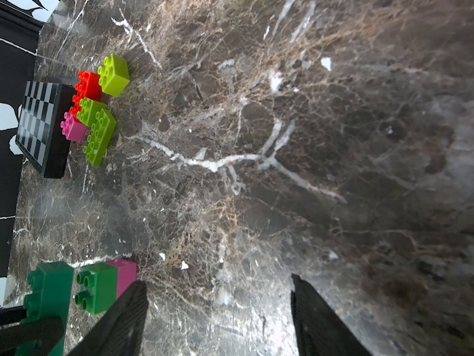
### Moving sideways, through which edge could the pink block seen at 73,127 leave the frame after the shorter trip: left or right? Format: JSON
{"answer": "left"}

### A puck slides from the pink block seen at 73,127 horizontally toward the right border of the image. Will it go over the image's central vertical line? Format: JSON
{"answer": "yes"}

